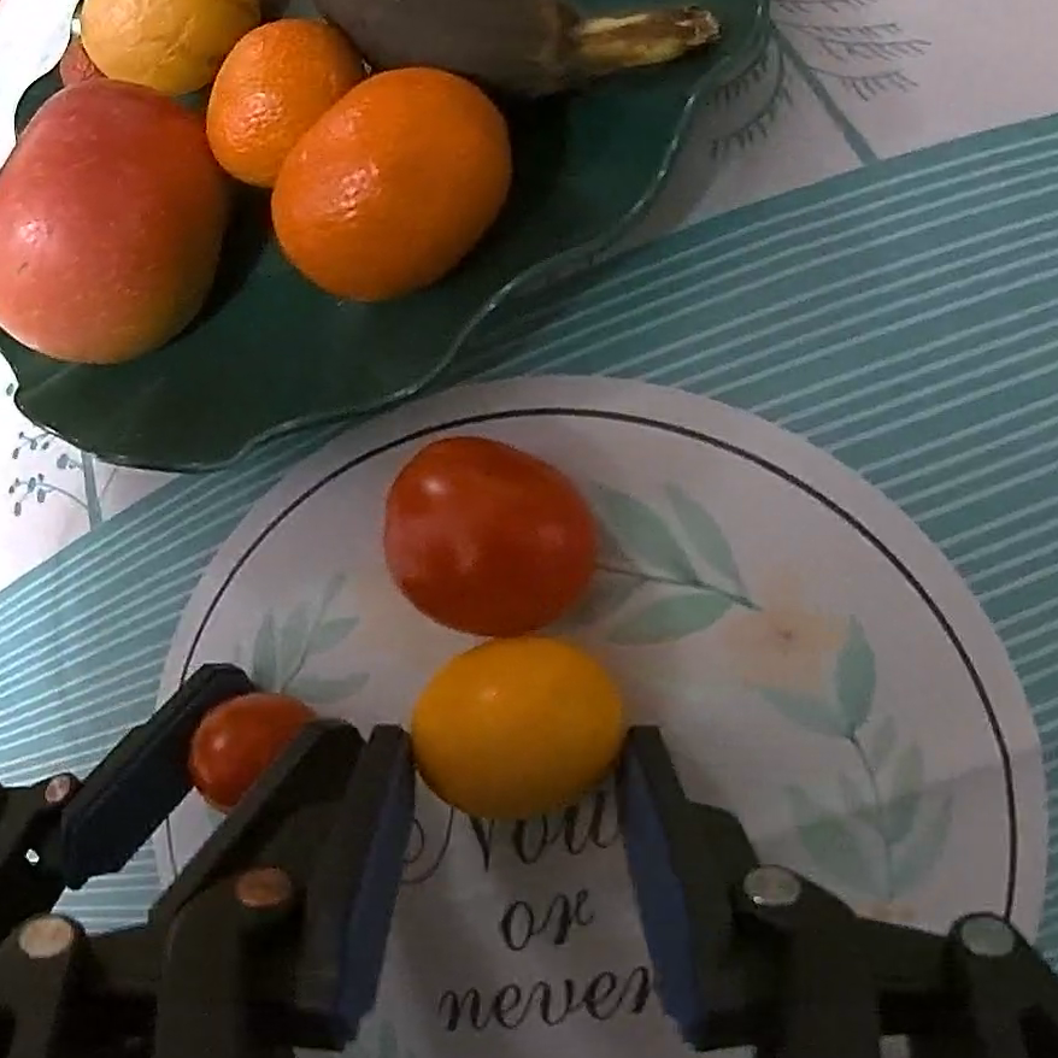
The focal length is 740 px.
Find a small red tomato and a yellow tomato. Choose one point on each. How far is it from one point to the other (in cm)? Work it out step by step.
Small red tomato: pixel (487, 533), depth ~ 11.3 cm
Yellow tomato: pixel (521, 723), depth ~ 10.7 cm
Gap across the image ~ 2.9 cm
Depth gap = 11.3 - 10.7 = 0.6 cm
Distance = sqrt(gap across the image**2 + depth gap**2) = sqrt(2.9**2 + 0.6**2) = 3.0 cm
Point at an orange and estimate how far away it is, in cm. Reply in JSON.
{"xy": [393, 184], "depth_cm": 10.7}
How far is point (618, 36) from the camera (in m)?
0.110
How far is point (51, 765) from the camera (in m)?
0.188
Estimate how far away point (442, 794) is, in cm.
11.7
